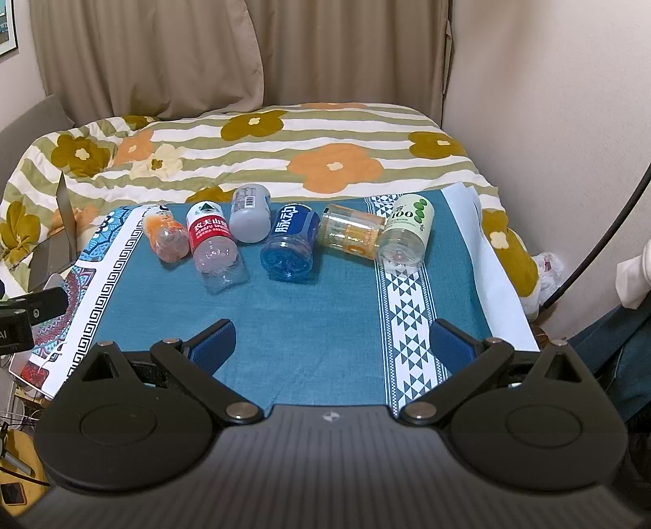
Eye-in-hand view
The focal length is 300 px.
Question: need distance the wall located at column 549, row 101 to the spot at pixel column 492, row 55
If something is missing from the image, reply "n/a".
Answer: 292 millimeters

Question: What depth does the camera see the spot at pixel column 421, row 66 at?
Answer: 1071 millimeters

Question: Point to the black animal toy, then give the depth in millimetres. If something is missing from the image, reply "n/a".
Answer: n/a

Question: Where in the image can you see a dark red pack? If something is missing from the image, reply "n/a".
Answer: n/a

Question: Point to the blue tablecloth, then give the depth in millimetres. If something is missing from the image, reply "n/a".
Answer: column 317, row 325, 320 millimeters

